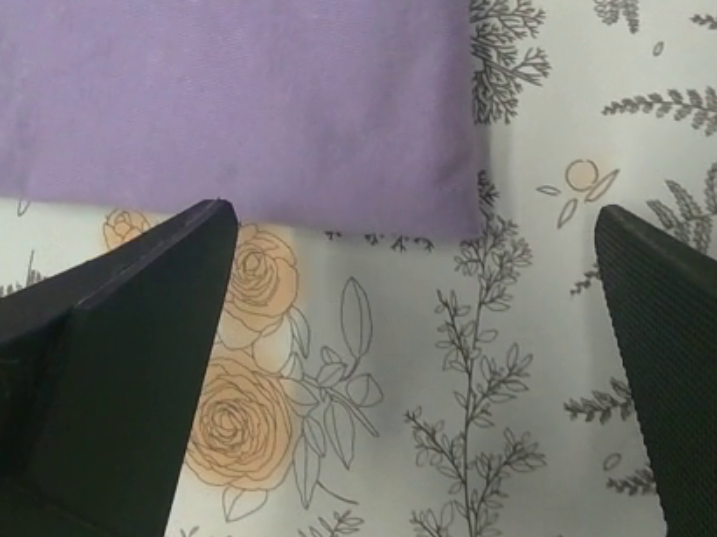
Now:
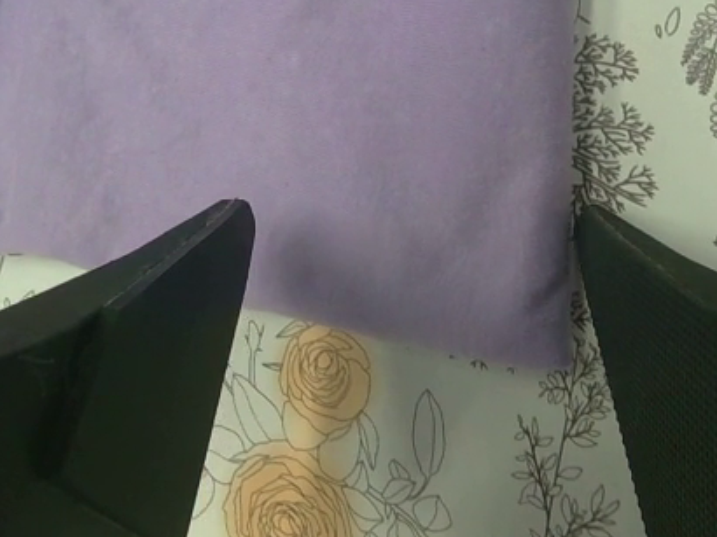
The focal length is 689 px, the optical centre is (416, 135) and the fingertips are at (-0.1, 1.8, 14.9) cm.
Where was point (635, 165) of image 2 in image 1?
[530, 48]
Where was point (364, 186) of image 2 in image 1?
[277, 83]
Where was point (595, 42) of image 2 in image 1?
out of view
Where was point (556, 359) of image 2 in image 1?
[466, 227]
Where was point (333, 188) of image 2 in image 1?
[247, 88]
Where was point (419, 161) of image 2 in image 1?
[327, 53]
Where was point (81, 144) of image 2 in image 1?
out of view
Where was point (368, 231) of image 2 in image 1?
[283, 126]
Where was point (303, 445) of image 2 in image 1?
[238, 344]
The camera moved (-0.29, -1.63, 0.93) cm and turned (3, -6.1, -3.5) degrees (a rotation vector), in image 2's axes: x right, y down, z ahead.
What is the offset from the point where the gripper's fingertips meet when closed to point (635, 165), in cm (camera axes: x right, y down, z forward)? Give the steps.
Match in image 1: (530, 48)
Lens distortion: small
Without the rotation = (530, 48) rotated by (-3, 6.1, 3.5) degrees = (610, 92)
Parallax in y = 92 - 165 = -73 px
Pixels from centre = 92 - 135 = -43 px
Depth = (focal length · move down - pixels from centre · move ahead) / parallax = (689 · (-1.63) - (-43) · 0.93) / (-73) = (-1123.07 - (-39.99)) / (-73) = -1083.08 / (-73) = 14.8 cm
Right of the camera = (x - centre x) · depth / focal length = (635 - 416) · 14.8 / 689 = 4.7 cm
Down from the camera = (y - centre y) · depth / focal length = (165 - 135) · 14.8 / 689 = 0.6 cm
Offset = (right, down, depth) - fingertips = (4.7, 0.6, 14.8) - (-0.1, 1.8, 14.9) = (4.8, -1.2, -0.1) cm
Between the fingers? maybe
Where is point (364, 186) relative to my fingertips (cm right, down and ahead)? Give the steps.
Match in image 1: (277, 83)
Lens distortion: small
Without the rotation = (277, 83) rotated by (-3, 6.1, 3.5) degrees = (355, 114)
Parallax in y = 114 - 186 = -72 px
Pixels from centre = 114 - 135 = -21 px
Depth = (focal length · move down - pixels from centre · move ahead) / parallax = (689 · (-1.63) - (-21) · 0.93) / (-72) = (-1123.07 - (-19.53)) / (-72) = -1103.54 / (-72) = 15.3 cm
Right of the camera = (x - centre x) · depth / focal length = (364 - 416) · 15.3 / 689 = -1.2 cm
Down from the camera = (y - centre y) · depth / focal length = (186 - 135) · 15.3 / 689 = 1.1 cm
Offset = (right, down, depth) - fingertips = (-1.2, 1.1, 15.3) - (-0.1, 1.8, 14.9) = (-1.1, -0.7, 0.4) cm
Between the fingers? maybe
